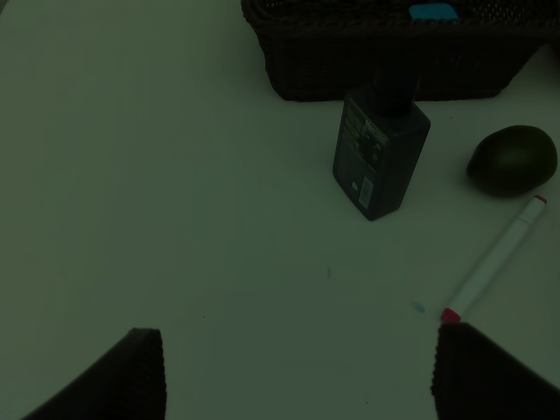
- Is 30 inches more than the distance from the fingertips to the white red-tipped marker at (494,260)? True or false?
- true
